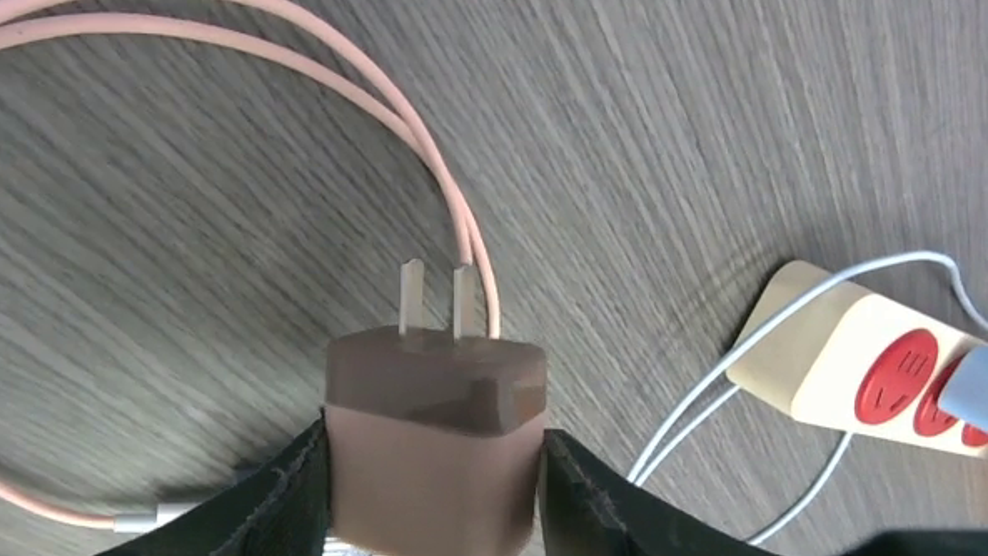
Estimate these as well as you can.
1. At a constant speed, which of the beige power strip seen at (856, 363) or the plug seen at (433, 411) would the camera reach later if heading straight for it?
The beige power strip.
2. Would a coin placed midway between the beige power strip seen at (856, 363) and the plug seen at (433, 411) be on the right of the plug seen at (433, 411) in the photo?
Yes.
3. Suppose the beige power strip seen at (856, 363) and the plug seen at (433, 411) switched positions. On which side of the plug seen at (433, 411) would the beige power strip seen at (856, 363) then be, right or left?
Left.
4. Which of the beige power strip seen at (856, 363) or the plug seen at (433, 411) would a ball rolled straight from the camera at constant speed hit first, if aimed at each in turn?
The plug.
